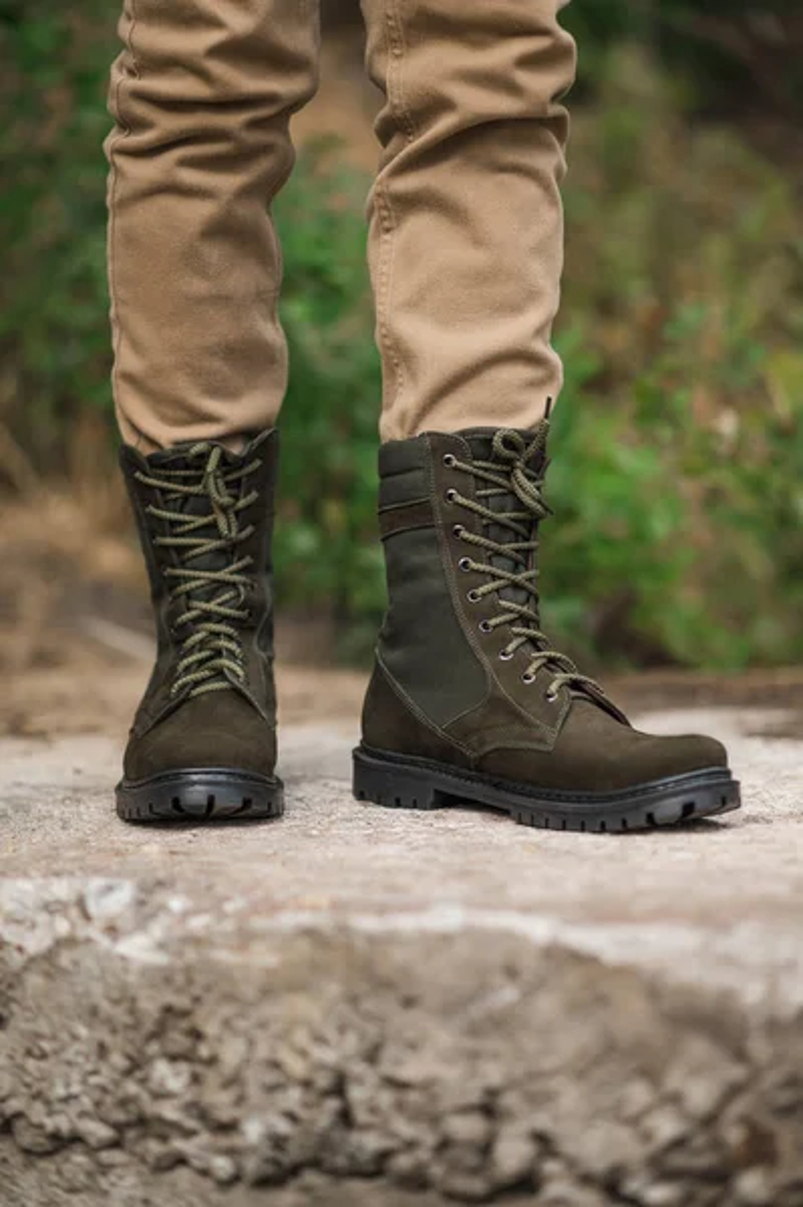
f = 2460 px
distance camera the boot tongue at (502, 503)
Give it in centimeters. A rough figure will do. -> 168
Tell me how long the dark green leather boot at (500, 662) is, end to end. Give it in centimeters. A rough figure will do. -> 29
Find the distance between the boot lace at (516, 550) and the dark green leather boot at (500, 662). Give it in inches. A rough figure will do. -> 3
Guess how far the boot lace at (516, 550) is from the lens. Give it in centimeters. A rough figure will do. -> 168
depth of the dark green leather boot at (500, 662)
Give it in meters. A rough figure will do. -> 1.65
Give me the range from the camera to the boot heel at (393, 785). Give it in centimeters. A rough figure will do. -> 171
